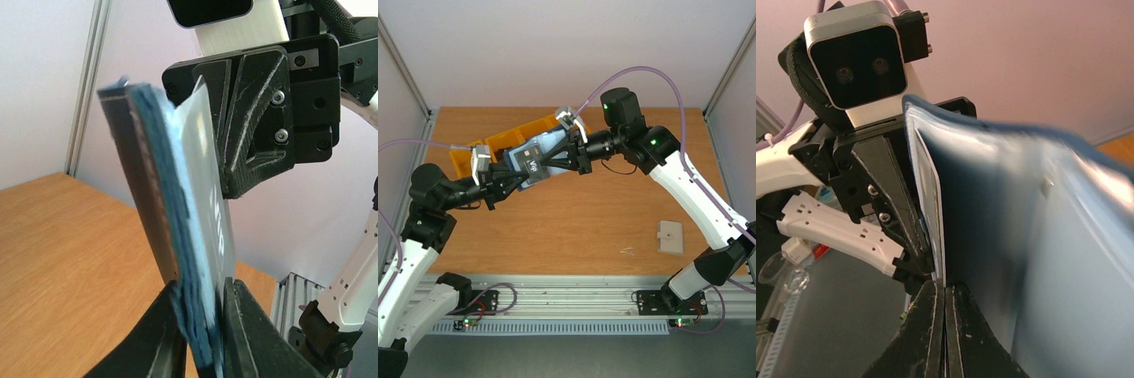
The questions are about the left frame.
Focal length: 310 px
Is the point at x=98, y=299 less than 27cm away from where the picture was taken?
Nope

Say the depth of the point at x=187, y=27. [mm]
165mm

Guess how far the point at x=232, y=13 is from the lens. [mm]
156mm

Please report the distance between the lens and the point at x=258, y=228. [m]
0.821m

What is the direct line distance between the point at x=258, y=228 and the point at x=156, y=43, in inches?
21.6in

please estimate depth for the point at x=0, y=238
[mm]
626mm

